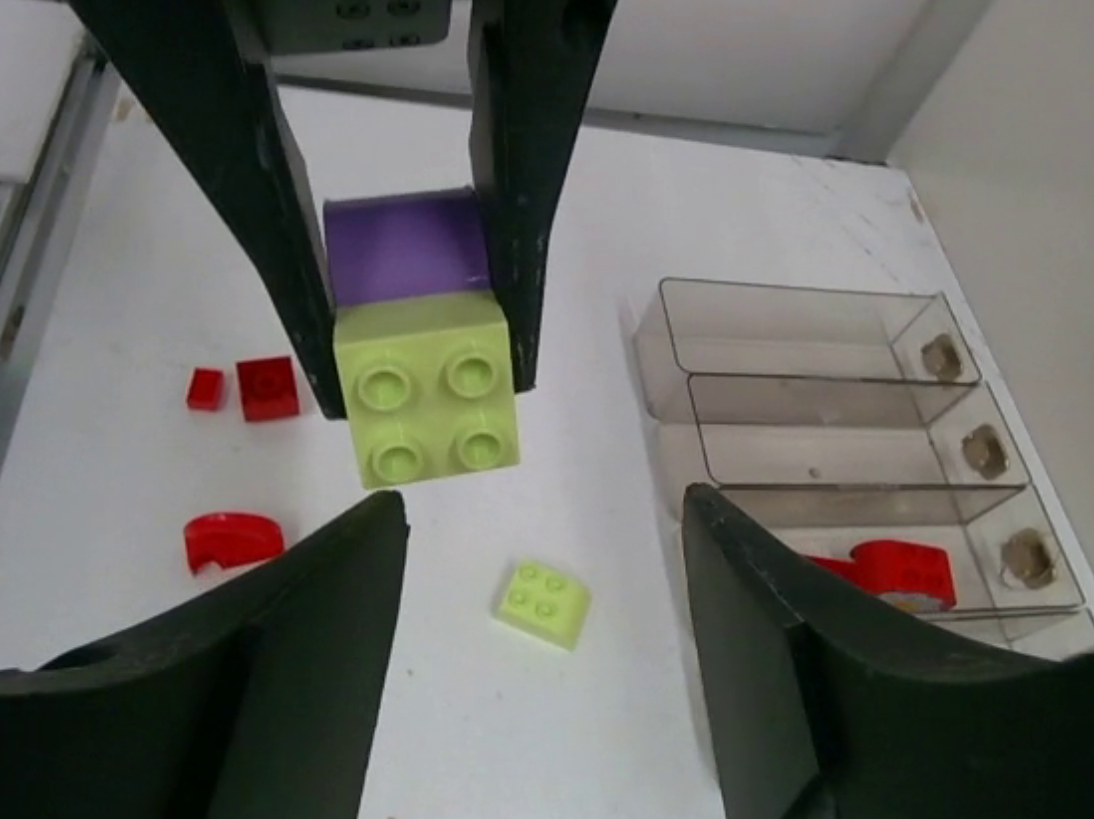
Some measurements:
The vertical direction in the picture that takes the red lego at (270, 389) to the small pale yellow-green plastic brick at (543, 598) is down.
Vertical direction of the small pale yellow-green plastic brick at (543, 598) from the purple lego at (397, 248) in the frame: down
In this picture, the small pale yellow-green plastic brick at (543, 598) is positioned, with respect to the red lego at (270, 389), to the right.
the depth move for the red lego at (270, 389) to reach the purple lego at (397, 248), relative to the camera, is closer
